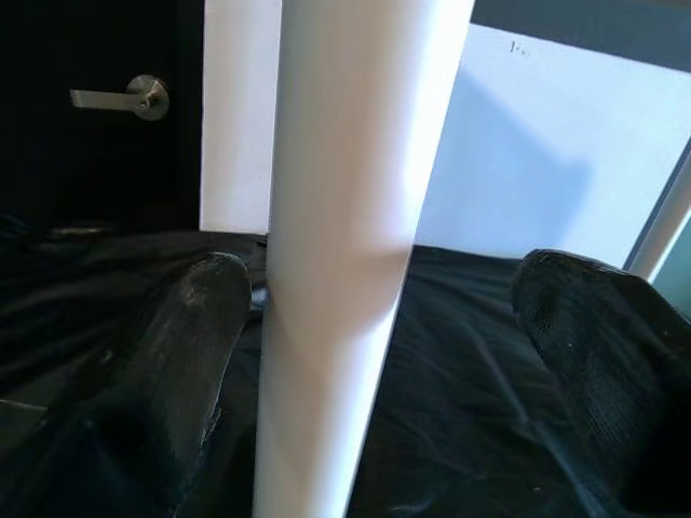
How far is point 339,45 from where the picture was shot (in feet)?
0.256

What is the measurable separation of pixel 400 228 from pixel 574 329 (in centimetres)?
3.9

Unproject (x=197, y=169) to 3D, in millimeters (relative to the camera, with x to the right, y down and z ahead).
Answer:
(-223, -132, 636)

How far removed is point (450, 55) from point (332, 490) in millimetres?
120

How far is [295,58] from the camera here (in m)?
0.085

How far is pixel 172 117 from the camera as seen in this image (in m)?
0.640

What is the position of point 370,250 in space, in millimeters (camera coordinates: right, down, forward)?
(5, -2, 95)

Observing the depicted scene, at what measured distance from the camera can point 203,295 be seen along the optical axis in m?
0.075

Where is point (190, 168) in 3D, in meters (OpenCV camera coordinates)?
(-0.232, -0.133, 0.634)

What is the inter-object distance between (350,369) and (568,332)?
5.0 centimetres

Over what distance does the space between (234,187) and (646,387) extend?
2.125 ft

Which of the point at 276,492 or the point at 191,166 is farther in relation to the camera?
the point at 191,166

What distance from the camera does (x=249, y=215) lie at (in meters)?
0.680

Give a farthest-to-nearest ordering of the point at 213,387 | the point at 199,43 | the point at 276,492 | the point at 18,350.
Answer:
the point at 199,43, the point at 18,350, the point at 276,492, the point at 213,387

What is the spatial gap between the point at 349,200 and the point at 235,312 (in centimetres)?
3.2

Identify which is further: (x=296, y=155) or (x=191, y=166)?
(x=191, y=166)

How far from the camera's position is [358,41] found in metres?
0.077

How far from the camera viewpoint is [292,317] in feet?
0.335

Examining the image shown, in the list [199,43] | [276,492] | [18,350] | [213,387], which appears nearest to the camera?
[213,387]

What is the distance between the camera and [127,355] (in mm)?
61

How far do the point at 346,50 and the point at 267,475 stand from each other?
0.383 feet

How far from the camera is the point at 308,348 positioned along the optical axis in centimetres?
10.3

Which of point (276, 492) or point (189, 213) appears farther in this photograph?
point (189, 213)
